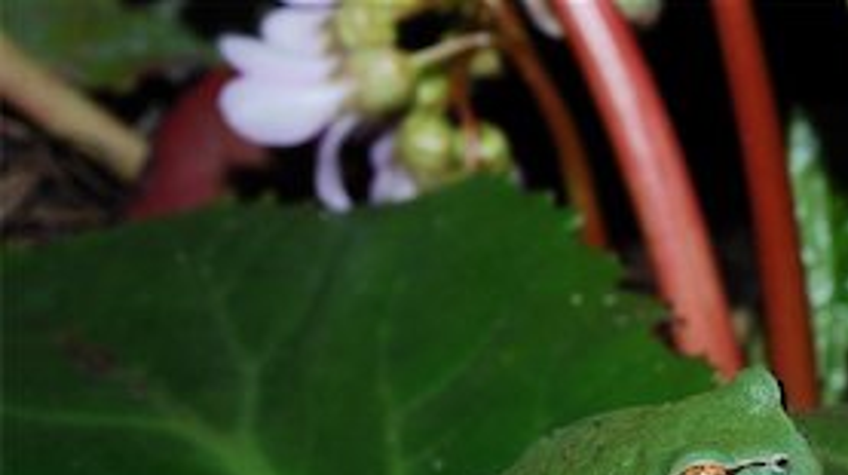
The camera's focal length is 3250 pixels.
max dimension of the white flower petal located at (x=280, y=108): 1.6 cm
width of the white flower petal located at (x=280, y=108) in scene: 0.8 cm
